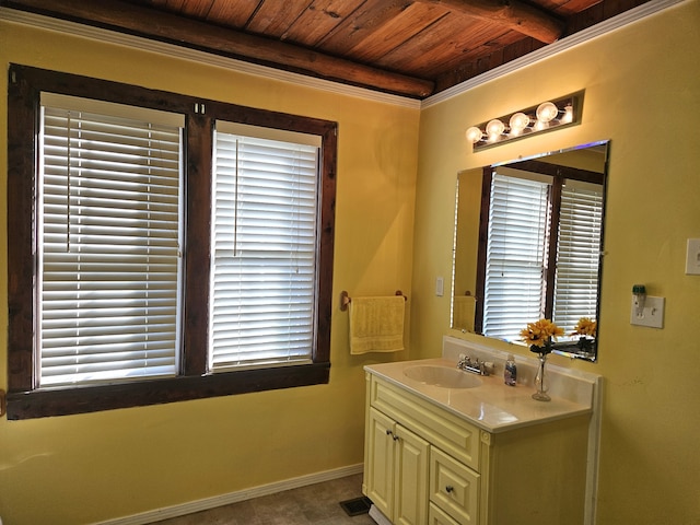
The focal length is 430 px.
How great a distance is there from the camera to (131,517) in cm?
215

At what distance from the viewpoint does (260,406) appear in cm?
244

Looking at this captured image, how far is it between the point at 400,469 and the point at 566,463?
0.72 meters

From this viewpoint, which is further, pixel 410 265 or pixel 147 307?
pixel 410 265

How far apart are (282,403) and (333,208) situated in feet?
3.89

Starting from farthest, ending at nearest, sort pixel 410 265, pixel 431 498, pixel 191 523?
pixel 410 265
pixel 191 523
pixel 431 498

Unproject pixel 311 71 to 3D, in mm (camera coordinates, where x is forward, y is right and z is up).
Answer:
(2457, -223, 1096)

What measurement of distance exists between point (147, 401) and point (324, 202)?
4.68ft

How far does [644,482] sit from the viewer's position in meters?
1.60

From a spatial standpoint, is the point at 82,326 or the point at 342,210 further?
the point at 342,210

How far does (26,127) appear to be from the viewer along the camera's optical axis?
1888mm

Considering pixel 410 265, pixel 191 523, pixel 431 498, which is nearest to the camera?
pixel 431 498

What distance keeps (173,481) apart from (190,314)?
88cm

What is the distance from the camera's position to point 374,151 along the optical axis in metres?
2.71

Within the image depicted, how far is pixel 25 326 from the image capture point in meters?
1.91

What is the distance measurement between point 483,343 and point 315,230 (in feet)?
3.78

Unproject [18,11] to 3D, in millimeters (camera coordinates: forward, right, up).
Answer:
(1853, -1438, 1087)

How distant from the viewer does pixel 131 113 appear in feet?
6.77

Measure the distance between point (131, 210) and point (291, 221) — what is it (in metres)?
0.83

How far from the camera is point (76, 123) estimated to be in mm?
1974

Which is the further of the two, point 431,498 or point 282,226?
point 282,226

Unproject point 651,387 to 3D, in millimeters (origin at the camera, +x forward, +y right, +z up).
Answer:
(1593, 1122, -466)

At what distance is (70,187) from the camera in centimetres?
197
